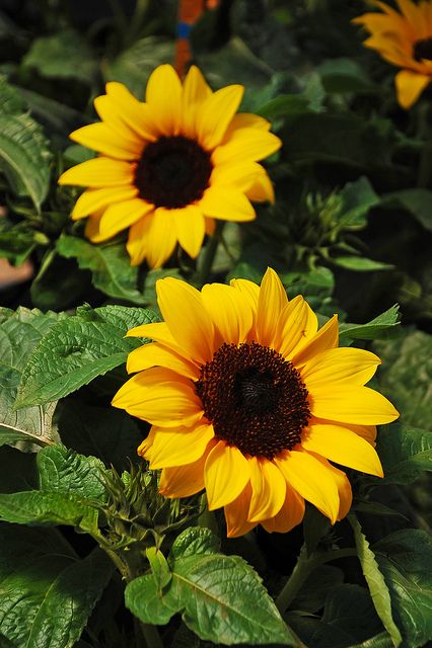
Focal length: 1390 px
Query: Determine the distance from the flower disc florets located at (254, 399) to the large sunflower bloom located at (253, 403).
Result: roughly 0.2 cm
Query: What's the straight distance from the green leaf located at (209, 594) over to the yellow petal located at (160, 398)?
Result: roughly 8.8 cm
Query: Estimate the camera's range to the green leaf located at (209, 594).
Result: roughly 59.9 cm
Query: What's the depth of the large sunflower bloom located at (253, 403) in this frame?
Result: roughly 62.9 cm
